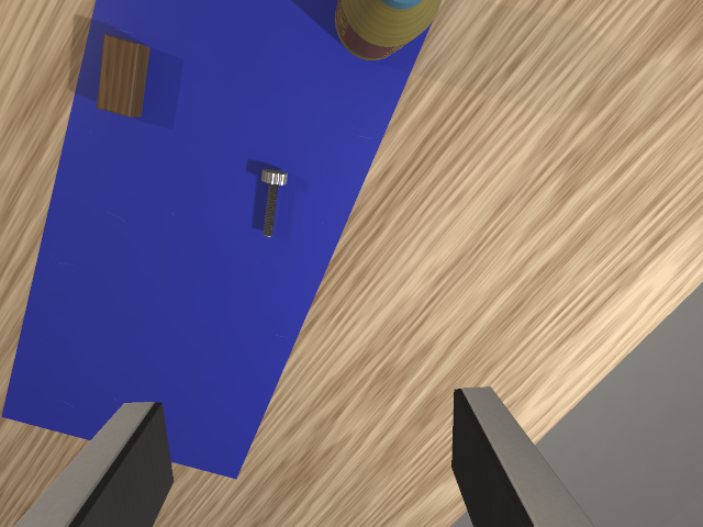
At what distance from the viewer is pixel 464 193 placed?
14.65 inches

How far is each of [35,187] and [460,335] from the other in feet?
1.212

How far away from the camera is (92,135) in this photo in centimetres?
33.6

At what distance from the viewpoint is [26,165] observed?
1.116 feet

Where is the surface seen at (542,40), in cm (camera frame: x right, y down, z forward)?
(14.2, -16.7, 33.8)

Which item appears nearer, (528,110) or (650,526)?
(528,110)

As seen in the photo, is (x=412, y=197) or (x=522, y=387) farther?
(x=522, y=387)

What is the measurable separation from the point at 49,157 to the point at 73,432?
0.250 m

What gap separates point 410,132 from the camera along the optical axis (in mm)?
353

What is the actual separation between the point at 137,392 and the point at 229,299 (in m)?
0.126

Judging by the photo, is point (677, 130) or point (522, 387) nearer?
point (677, 130)

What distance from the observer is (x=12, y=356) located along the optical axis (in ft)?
1.279

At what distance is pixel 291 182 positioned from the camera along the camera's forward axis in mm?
358

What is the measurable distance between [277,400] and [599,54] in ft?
1.290

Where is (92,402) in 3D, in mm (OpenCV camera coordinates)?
(-234, 125, 410)

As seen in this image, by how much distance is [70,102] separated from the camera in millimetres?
329

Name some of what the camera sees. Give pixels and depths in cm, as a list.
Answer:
- block (122, 76): 30.4 cm
- bolt (271, 195): 34.8 cm

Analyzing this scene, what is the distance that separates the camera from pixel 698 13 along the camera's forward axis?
0.340 meters
